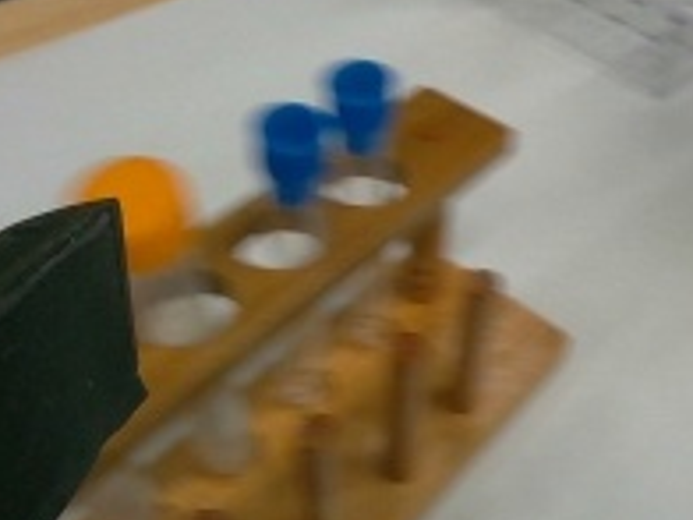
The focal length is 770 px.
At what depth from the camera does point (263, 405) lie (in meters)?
0.24

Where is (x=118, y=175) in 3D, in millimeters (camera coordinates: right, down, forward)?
(-42, -16, 147)

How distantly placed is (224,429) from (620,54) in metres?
0.31

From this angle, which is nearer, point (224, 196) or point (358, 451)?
point (358, 451)

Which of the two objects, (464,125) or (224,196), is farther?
(224,196)

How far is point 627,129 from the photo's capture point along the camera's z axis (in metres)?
0.36

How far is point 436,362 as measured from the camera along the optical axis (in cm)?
25.0

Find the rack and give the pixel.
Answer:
[390, 362]

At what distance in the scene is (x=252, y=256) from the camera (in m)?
0.20

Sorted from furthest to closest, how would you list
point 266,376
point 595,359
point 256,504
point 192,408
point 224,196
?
point 224,196
point 595,359
point 266,376
point 256,504
point 192,408

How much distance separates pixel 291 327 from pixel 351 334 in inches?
2.98

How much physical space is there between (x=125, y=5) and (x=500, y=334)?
1.131 feet

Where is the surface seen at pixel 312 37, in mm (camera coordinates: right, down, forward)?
(-18, -122, 416)

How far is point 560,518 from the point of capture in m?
0.23

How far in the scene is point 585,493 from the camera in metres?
0.23

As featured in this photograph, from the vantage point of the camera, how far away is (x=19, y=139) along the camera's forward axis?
0.36m

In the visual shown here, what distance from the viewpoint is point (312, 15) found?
1.418ft

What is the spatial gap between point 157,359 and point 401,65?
266 mm
